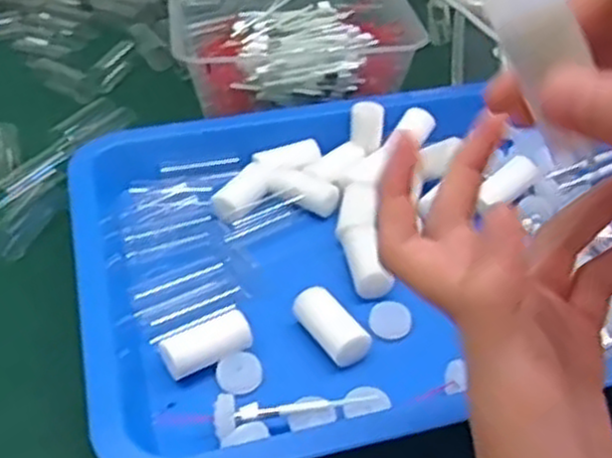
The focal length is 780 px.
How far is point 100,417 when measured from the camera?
31.7 centimetres

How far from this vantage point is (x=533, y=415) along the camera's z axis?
20.1 centimetres

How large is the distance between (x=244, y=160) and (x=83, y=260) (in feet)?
0.45

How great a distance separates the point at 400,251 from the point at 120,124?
1.055 ft

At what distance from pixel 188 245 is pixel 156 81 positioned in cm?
22.2

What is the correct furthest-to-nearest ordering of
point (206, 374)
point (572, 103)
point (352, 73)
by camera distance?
point (352, 73) → point (206, 374) → point (572, 103)

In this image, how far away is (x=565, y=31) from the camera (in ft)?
0.67

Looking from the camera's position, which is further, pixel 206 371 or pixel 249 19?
pixel 249 19

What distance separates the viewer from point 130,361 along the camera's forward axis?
36.5cm

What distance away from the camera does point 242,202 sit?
0.46 m

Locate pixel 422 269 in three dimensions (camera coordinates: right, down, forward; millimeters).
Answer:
(37, 13, 248)

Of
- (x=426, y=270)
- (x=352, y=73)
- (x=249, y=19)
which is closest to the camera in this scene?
(x=426, y=270)

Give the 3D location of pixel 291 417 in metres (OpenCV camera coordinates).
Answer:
(-0.006, 0.083, 0.343)

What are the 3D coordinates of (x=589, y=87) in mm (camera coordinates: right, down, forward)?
(71, -35, 195)

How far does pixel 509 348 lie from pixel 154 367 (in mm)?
214

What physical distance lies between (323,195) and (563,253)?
0.20m

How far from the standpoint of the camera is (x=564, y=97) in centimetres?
19.7

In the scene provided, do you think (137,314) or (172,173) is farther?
(172,173)

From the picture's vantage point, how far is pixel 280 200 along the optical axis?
1.502 ft

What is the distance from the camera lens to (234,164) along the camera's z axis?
1.604ft

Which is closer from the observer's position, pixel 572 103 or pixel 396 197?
pixel 572 103

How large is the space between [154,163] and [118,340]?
0.462 ft

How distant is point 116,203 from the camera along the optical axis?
1.472ft
